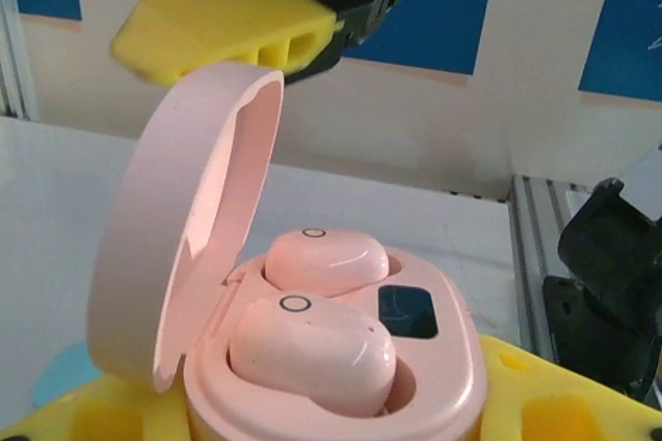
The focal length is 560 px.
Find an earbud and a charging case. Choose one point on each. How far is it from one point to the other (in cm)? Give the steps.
Earbud: pixel (318, 348), depth ≈ 6.4 cm
Charging case: pixel (230, 110), depth ≈ 6.0 cm
Difference in the image plane ≈ 2.8 cm
Depth difference = 6.4 - 6.0 = 0.4 cm
Distance = sqrt(difference in the image plane^2 + depth difference^2) = sqrt(2.8^2 + 0.4^2) = 2.8 cm
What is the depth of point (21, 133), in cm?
72.8
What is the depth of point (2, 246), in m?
0.528
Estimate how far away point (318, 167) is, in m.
0.787
